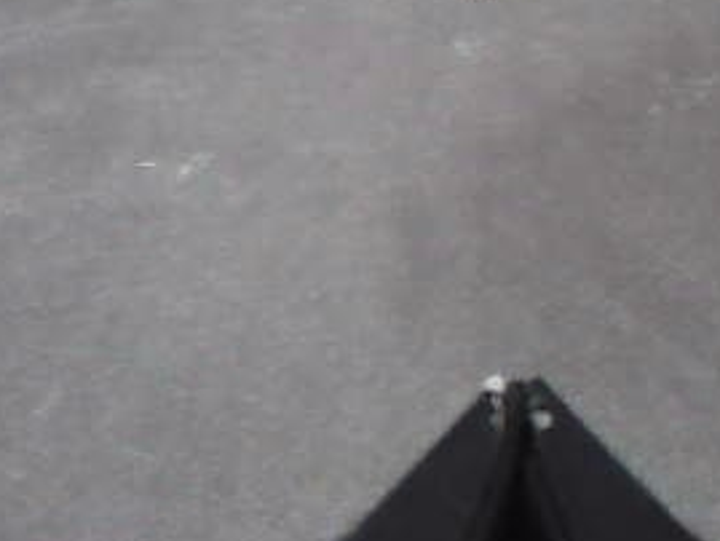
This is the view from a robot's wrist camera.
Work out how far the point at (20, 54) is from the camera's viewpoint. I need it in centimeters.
48.7
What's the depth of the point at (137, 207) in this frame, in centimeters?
38.8
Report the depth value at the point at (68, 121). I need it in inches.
17.3
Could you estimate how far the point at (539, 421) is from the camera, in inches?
4.7
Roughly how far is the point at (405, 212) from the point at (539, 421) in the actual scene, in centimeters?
25.1
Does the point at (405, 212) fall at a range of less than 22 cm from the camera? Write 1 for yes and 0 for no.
0
